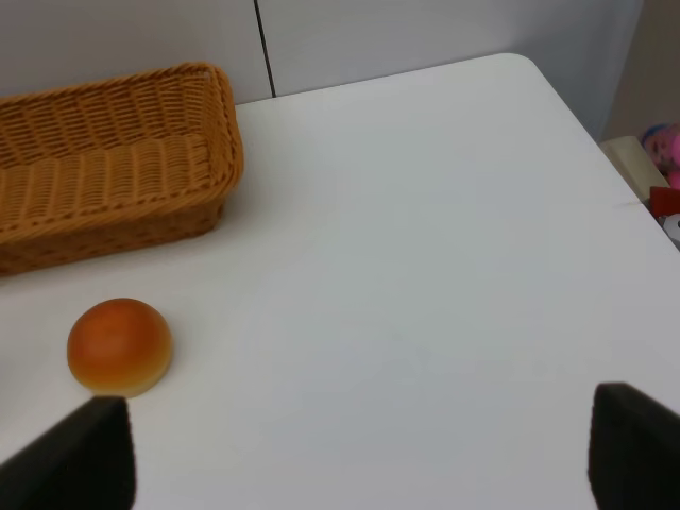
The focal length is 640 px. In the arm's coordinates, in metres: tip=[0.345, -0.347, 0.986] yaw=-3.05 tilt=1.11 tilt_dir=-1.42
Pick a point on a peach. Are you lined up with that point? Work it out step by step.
Peach: pixel (120, 344)
Spot straight below the gripper: below the image
Offset right in the image ≈ -0.171 m
Offset up in the image ≈ 0.176 m
Image right, in the arm's axes = (cos(yaw), sin(yaw)) = (cos(-3.05), sin(-3.05)) = (-0.996, -0.091)
Image up, in the arm's axes = (-sin(yaw), cos(yaw)) = (0.091, -0.996)
Move = offset right * image right + offset up * image up = -0.171 * (-0.996, -0.091) + 0.176 * (0.091, -0.996) = (0.186, -0.160) m
New position = tip + move = (0.345, -0.347) + (0.186, -0.160) = (0.531, -0.507) m
Distance to move = sqrt(0.186^2 + (-0.160)^2) = 0.245 m
Lined up (within 0.02 m)? 0.245 >= 0.02, so no
